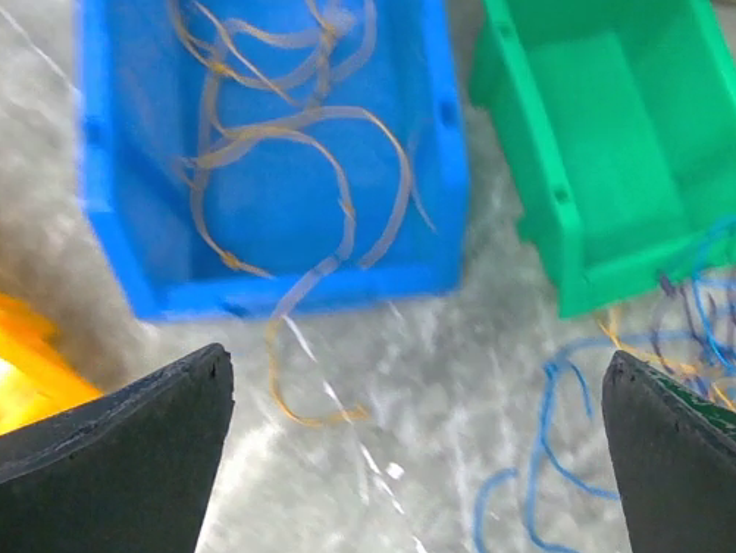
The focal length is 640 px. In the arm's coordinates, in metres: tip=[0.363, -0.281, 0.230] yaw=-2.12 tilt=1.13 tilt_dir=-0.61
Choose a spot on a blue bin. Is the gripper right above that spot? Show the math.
Blue bin: pixel (273, 212)
Where the gripper would land: (379, 406)
Error right in the picture ≈ -0.064 m
Error up in the picture ≈ 0.106 m
Picture right, in the arm's axes = (cos(yaw), sin(yaw)) = (cos(-2.12), sin(-2.12)) = (-0.522, -0.853)
Picture up, in the arm's axes = (-sin(yaw), cos(yaw)) = (0.853, -0.522)
Move = error right · picture right + error up · picture up = -0.064 · (-0.522, -0.853) + 0.106 · (0.853, -0.522) = (0.124, -0.001) m
New position = tip + move = (0.363, -0.281) + (0.124, -0.001) = (0.487, -0.282) m
Length of the move = √(0.124² + (-0.001)²) = 0.124 m
Lined up (within 0.02 m)? 0.124 ≥ 0.02, so no
